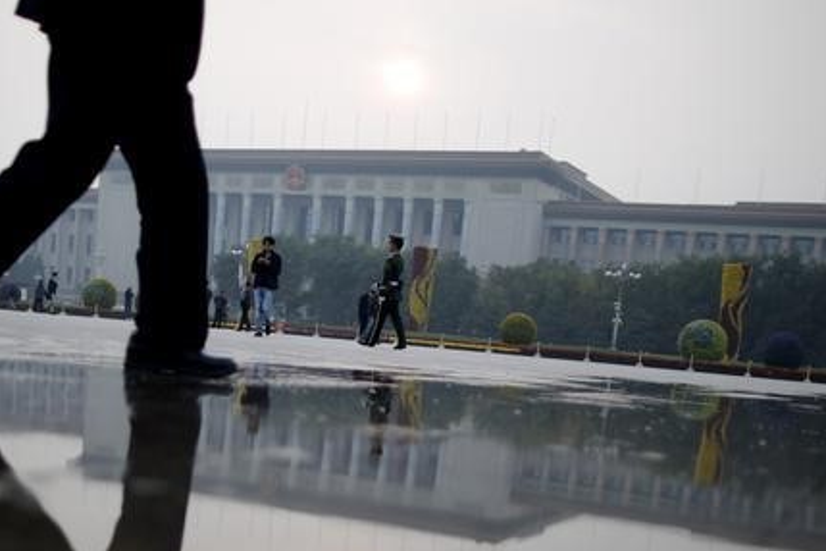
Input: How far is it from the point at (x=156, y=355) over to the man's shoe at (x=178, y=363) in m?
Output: 0.06 m
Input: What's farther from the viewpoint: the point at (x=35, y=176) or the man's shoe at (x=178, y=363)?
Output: The man's shoe at (x=178, y=363)
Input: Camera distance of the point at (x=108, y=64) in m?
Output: 3.70 m
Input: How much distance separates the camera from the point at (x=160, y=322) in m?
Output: 4.25 m
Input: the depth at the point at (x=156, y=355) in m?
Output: 4.32 m
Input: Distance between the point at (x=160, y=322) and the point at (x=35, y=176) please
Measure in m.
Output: 0.63 m
